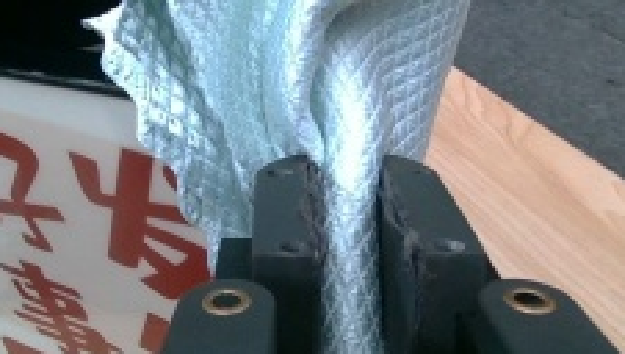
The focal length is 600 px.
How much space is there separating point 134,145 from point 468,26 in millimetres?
1407

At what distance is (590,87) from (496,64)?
0.197m

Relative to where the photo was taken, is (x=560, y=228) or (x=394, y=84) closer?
(x=394, y=84)

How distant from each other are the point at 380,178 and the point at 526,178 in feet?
1.141

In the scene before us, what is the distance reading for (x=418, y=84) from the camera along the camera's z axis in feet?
0.355

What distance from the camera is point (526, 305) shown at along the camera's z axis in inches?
2.82

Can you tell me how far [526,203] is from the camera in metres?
0.405

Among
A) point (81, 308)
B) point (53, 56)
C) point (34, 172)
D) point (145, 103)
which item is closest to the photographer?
point (145, 103)

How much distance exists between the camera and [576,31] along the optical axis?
1.345 metres

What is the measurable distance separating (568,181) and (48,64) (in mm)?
365

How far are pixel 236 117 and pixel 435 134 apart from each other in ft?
1.212

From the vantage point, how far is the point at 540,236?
39.0 centimetres

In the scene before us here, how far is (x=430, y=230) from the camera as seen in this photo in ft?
0.257

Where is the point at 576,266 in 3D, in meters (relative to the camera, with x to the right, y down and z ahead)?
(0.162, 0.055, 0.374)

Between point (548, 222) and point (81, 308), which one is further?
point (548, 222)

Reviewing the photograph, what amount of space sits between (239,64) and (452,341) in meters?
0.054

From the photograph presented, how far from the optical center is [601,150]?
1.169 meters

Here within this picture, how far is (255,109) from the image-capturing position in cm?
10.1

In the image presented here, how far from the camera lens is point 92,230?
15.2 centimetres

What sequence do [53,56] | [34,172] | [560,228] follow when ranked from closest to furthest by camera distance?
1. [53,56]
2. [34,172]
3. [560,228]

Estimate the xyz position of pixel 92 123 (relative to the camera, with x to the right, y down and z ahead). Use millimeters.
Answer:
(-47, -12, 127)

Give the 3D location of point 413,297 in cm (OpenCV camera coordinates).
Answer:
(1.3, 1.5, 7.6)

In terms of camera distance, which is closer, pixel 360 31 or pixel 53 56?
pixel 360 31
